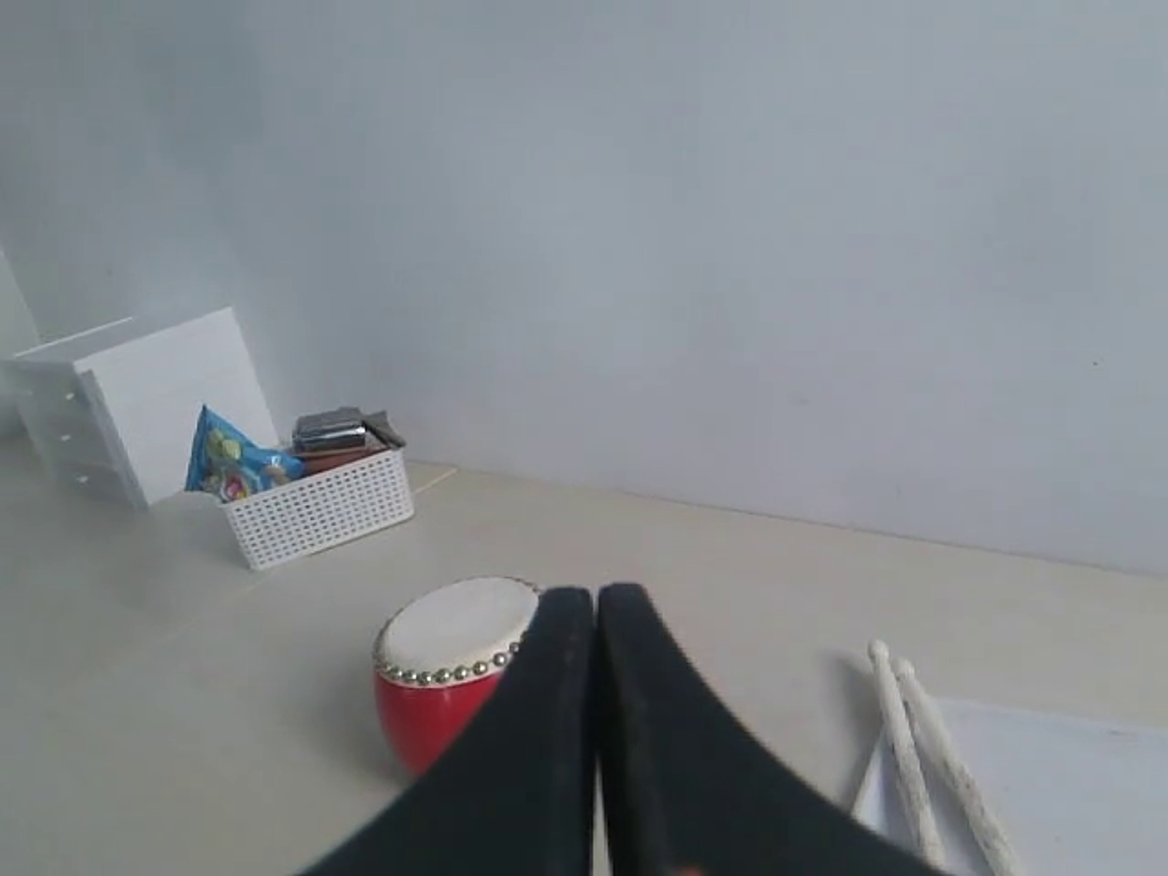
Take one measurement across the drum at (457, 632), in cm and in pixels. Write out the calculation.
Physical size ≈ 13.1 cm
Edges: (381, 729), (503, 576)
Size in the image = √((503 − 381)² + (729 − 576)²) = 196 px
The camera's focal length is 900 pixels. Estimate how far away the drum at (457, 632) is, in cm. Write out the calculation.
Depth = focal length × physical size / size in the image = 900 × 13.1 / 196 = 60.2 cm
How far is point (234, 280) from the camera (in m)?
1.423
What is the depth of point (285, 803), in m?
0.654
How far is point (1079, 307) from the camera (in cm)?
63.0
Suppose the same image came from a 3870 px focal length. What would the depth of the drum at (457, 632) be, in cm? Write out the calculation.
Depth = focal length × physical size / size in the image = 3870 × 13.1 / 196 = 258.7 cm
